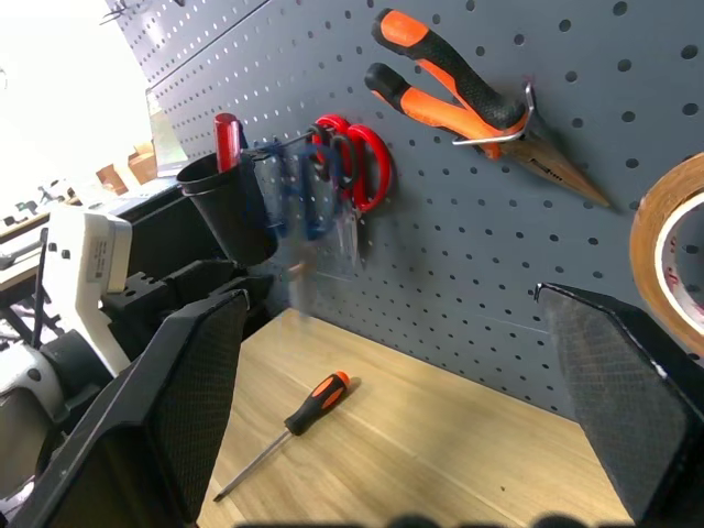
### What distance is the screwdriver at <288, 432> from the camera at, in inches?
18.3 in or so.

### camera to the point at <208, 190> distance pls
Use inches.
Estimated at 16.6 in.

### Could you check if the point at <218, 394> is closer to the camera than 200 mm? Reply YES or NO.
YES

